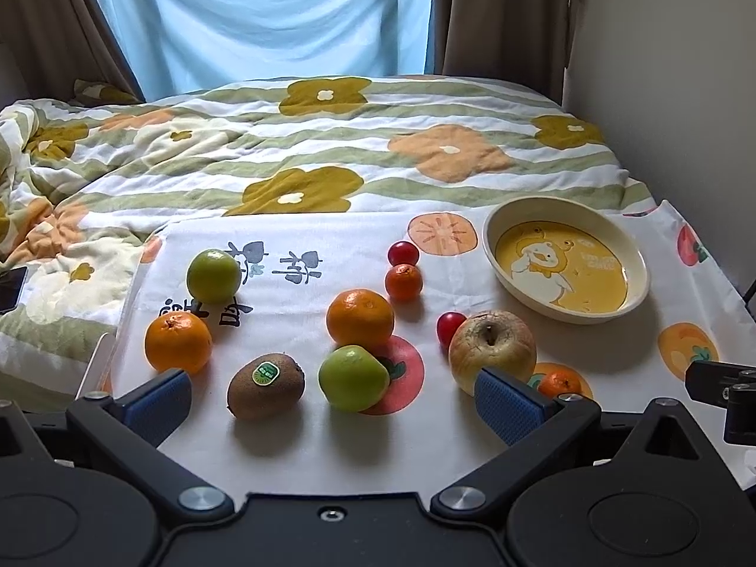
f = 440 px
> Pulled directly away from the camera, would the kiwi lead the way ahead of the phone?
[A] no [B] yes
A
> To make the kiwi bump the phone by a sideways shove, should the shove go leftward or rightward, as the camera sees it?
[A] rightward [B] leftward
B
> Which vertical line of a 3x3 composition grid lies farther from the phone: left or right?
[A] left [B] right
B
> Suppose you tipped the photo onto its side so its top edge faced right. Which of the kiwi or the phone would sit nearer the left edge?
[A] the phone [B] the kiwi
B
